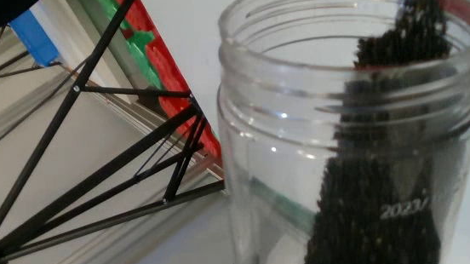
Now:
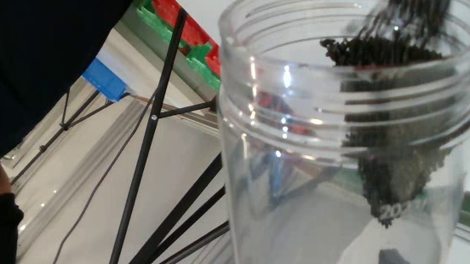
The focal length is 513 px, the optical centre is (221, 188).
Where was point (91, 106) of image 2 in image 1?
[16, 65]
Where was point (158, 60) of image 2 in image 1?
[97, 34]
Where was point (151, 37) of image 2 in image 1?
[95, 10]
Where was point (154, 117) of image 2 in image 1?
[77, 89]
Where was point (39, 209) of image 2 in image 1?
out of view
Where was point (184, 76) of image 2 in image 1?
[119, 58]
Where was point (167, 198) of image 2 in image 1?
[72, 178]
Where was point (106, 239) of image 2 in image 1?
out of view
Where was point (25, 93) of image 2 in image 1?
out of view
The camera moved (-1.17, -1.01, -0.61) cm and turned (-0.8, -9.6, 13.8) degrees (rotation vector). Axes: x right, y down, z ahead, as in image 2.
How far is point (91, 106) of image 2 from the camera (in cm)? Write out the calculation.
Match in image 1: (16, 65)
Lens distortion: small
Without the rotation = (16, 65) rotated by (0.8, 9.6, -13.8) degrees = (87, 104)
Disparity in x = 87 − 91 = -4 px, too small to triangulate
Depth by eye ≈ 304.0 cm
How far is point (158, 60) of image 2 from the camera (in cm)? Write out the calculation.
Match in image 1: (97, 34)
Lens distortion: small
Without the rotation = (97, 34) rotated by (0.8, 9.6, -13.8) degrees = (151, 54)
Disparity in x = 151 − 158 = -7 px, too small to triangulate
Depth by eye ≈ 123.4 cm
